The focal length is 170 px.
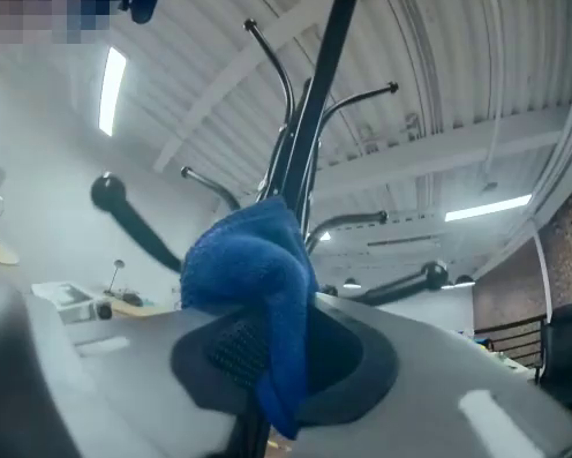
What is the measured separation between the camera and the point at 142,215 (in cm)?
235.0

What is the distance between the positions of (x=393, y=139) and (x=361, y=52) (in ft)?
3.203

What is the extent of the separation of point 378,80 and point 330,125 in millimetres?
654

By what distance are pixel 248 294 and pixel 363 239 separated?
12.776 feet

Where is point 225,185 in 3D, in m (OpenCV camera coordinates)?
(-1.134, -0.801, 3.080)

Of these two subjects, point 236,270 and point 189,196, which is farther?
point 189,196

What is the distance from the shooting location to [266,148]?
2.075 meters

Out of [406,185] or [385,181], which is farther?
[406,185]

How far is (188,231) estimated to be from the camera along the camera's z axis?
2945mm

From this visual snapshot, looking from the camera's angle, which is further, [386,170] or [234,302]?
[386,170]

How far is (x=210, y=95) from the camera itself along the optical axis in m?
1.220

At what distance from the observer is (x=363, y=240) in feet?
11.751

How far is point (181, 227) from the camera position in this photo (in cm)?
285.0

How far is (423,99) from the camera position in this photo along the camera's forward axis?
41.61 inches

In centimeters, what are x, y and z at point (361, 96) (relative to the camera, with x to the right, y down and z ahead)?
(13.2, -22.7, 23.6)

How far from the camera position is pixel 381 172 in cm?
165.3

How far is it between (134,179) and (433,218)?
5.223 metres
